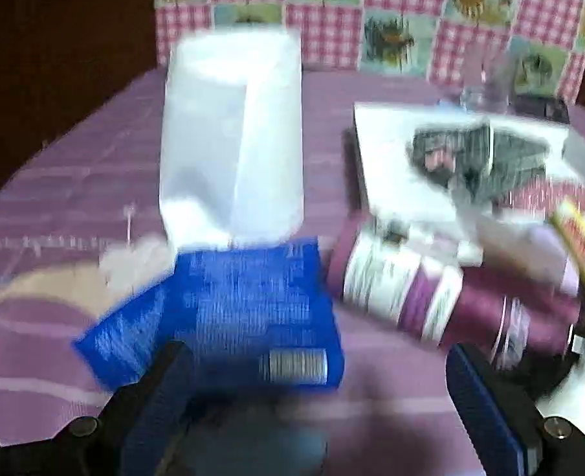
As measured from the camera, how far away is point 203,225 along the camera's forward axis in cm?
28.2

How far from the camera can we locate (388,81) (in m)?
0.60

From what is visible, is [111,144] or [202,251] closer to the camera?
[202,251]

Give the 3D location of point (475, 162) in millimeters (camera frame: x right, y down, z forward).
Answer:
(148, -62, 294)

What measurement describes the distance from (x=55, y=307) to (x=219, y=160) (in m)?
0.15

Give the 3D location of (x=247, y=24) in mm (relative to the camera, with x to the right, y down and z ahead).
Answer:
(-80, -358, 597)

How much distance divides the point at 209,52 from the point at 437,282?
0.17 meters

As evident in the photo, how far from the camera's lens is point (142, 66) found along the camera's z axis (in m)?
0.68

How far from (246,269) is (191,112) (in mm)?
104

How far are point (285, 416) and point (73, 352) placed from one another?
136 millimetres

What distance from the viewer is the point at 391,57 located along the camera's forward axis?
23.89 inches

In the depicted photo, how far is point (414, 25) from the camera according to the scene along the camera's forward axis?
0.55 m

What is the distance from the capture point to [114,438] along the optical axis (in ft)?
0.23

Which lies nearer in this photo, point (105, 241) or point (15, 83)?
point (105, 241)

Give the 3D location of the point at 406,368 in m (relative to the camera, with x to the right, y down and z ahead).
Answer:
(0.061, 0.070, 0.200)

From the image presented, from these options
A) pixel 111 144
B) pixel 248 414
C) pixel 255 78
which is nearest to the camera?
pixel 248 414

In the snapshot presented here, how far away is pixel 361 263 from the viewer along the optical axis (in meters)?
0.20

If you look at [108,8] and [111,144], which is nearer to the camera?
[111,144]

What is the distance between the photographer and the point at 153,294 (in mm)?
245

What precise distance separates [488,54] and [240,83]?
1.309 ft

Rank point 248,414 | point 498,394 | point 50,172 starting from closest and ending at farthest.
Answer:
point 498,394 < point 248,414 < point 50,172

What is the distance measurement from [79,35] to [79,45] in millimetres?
22

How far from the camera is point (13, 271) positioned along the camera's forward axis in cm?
26.9
